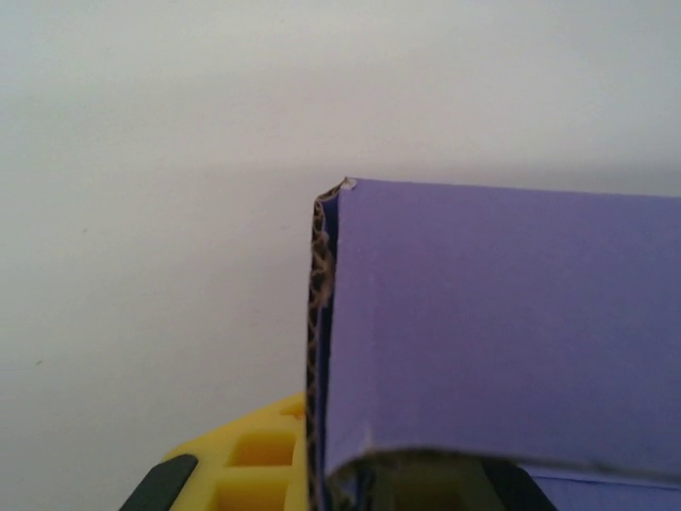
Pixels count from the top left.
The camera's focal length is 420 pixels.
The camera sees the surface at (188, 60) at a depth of 20cm.
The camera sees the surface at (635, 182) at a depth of 19cm.
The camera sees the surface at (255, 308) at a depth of 16cm.
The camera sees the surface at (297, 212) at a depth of 18cm.
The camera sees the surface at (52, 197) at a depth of 17cm.
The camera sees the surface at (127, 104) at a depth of 19cm.
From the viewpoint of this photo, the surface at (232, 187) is 18cm away.
